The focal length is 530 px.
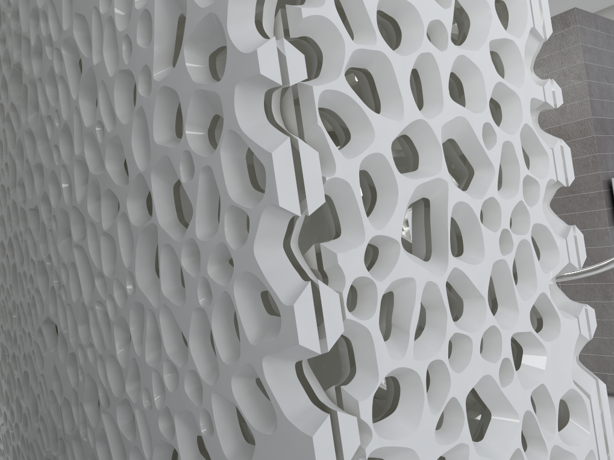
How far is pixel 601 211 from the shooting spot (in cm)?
384

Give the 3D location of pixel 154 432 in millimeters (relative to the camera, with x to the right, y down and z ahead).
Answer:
(-478, 634, 1676)

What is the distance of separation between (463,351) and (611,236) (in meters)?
3.02

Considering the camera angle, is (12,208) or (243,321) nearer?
(243,321)

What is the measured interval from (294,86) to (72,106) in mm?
1165

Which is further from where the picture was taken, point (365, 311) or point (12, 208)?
point (12, 208)

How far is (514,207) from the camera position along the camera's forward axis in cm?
162

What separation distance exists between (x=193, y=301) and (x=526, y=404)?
3.18 ft

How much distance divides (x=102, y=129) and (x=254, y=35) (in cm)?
91

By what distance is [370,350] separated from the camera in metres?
1.17

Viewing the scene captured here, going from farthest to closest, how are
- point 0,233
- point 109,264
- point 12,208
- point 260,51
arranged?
point 0,233 → point 12,208 → point 109,264 → point 260,51

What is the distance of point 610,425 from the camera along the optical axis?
71.3 inches

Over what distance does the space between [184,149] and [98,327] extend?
3.59 feet

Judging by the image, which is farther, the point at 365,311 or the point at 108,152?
the point at 108,152

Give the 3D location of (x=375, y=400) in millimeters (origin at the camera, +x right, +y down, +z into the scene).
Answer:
(302, 755, 2370)

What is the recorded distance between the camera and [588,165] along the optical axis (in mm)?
3873

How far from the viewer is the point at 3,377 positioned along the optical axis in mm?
3852

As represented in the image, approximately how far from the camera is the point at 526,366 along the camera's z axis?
1.59m

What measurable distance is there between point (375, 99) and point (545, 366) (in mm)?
936

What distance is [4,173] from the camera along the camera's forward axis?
3070 mm

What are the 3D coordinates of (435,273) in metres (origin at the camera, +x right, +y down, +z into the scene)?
(0.32, 0.11, 1.33)

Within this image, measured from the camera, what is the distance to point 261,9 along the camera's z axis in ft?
3.99

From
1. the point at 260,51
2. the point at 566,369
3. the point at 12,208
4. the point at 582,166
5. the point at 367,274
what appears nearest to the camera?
the point at 260,51
